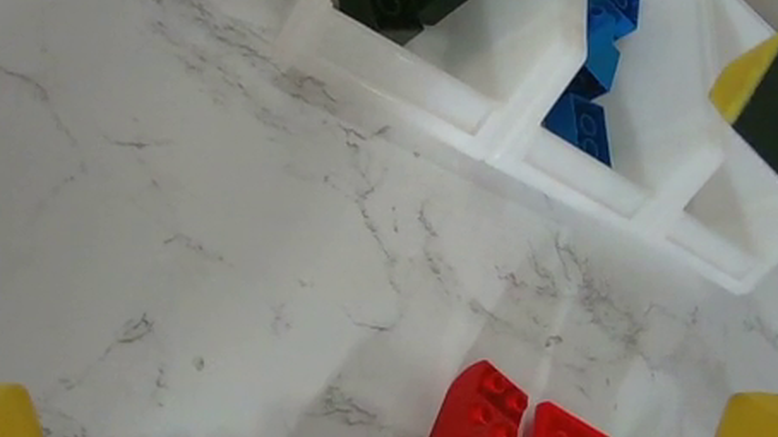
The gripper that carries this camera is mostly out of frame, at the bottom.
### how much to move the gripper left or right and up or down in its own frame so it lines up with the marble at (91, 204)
10.4 centimetres to the left, 4.3 centimetres down

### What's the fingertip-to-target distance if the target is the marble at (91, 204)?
18.1 centimetres

